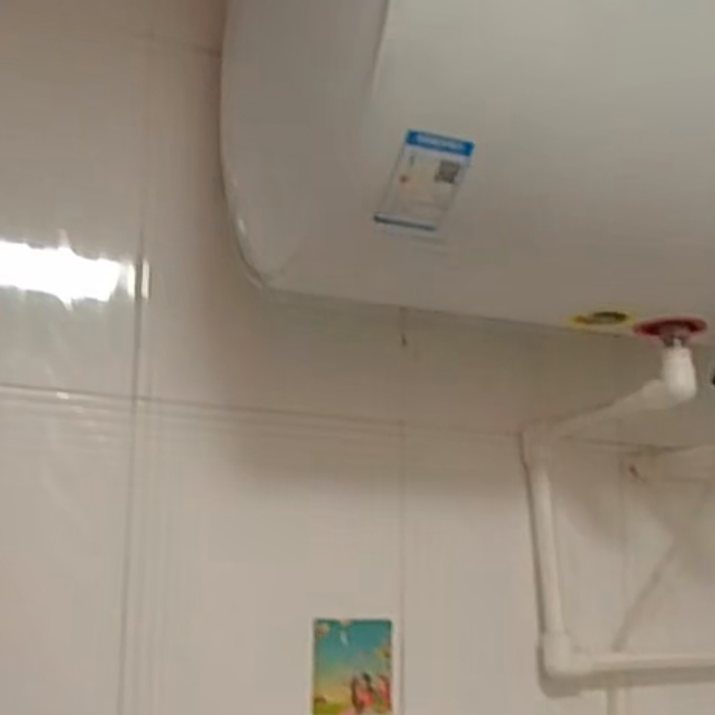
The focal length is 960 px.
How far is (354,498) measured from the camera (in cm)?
86.7

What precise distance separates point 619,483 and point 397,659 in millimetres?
296

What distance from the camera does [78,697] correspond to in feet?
2.44

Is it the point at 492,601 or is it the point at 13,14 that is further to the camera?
the point at 13,14

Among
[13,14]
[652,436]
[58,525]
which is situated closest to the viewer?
[58,525]

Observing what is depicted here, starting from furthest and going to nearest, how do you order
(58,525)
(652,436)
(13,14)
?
(13,14)
(652,436)
(58,525)

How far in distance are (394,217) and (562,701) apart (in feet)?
1.73

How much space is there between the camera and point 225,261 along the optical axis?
850 millimetres

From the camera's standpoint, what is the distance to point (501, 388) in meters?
0.93

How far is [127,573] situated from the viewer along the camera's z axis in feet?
2.53

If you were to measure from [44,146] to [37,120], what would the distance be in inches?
1.18

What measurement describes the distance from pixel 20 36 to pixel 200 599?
65.2 centimetres

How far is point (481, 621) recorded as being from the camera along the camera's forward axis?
2.876 ft

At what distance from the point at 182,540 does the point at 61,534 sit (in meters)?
0.10

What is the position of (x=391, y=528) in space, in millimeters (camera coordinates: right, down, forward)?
(32, 161, 874)

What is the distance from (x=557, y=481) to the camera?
921mm

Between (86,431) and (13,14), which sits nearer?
(86,431)

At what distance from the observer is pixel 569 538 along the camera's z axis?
36.29 inches

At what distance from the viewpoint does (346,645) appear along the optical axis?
82.4 cm

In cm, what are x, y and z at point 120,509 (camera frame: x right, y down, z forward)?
(-19.6, 12.8, 78.1)

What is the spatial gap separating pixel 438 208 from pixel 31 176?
2.128 feet

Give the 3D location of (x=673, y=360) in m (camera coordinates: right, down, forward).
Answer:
(0.258, 0.005, 0.785)
